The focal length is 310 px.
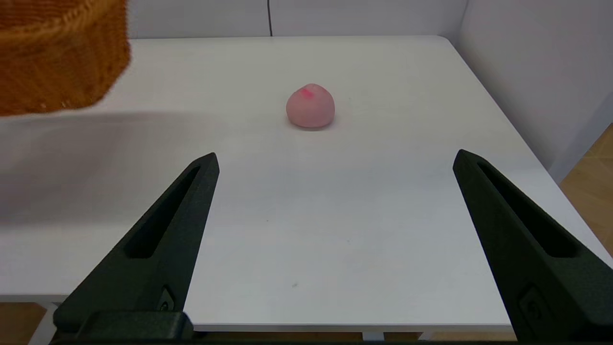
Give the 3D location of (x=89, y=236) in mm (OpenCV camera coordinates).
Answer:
(-220, 65, 310)

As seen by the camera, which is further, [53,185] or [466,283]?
[53,185]

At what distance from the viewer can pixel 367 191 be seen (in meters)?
0.341

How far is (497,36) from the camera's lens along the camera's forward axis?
502 mm

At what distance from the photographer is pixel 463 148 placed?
0.388 meters

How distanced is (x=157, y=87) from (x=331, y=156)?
0.339 metres

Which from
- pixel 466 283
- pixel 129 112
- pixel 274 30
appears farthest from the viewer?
pixel 274 30

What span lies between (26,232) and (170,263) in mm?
350

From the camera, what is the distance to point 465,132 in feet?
1.343

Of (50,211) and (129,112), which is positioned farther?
(129,112)

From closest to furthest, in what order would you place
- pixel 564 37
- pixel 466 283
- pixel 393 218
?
pixel 466 283
pixel 393 218
pixel 564 37

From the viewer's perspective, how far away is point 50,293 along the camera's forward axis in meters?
0.268

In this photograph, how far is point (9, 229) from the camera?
319 millimetres

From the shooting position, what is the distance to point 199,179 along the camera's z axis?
104 mm

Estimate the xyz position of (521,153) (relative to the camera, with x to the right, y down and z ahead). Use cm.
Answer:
(26.3, -2.4, 37.7)

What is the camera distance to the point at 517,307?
3.27 inches

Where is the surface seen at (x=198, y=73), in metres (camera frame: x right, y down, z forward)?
(-0.195, -0.179, 0.554)

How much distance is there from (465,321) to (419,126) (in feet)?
0.846

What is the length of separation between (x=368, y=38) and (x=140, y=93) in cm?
45.0

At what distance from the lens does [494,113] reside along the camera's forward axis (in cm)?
43.8

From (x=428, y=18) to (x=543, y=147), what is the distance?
37.0cm

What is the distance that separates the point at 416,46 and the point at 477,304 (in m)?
0.507
